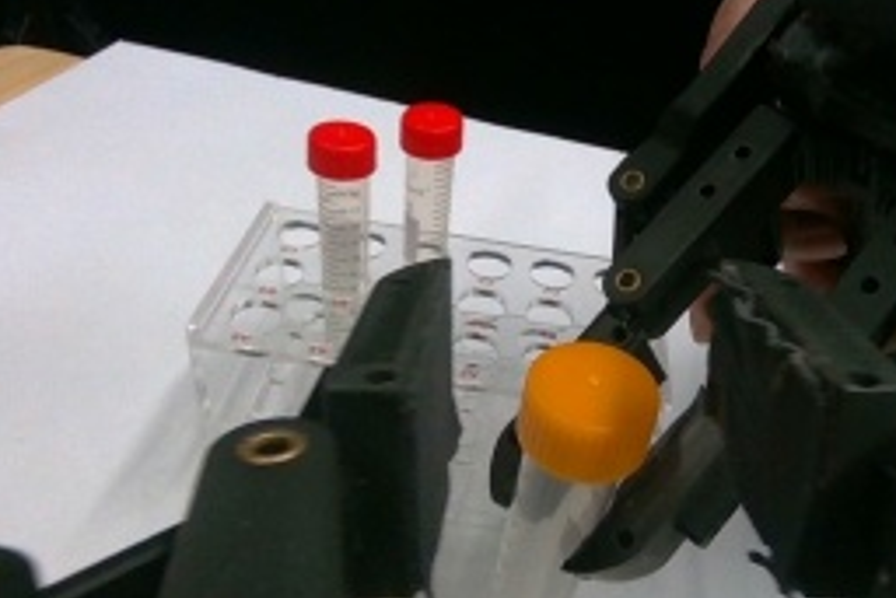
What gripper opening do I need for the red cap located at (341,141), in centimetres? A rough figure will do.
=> 2 cm.
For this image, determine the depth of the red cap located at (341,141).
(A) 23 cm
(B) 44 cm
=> (A)
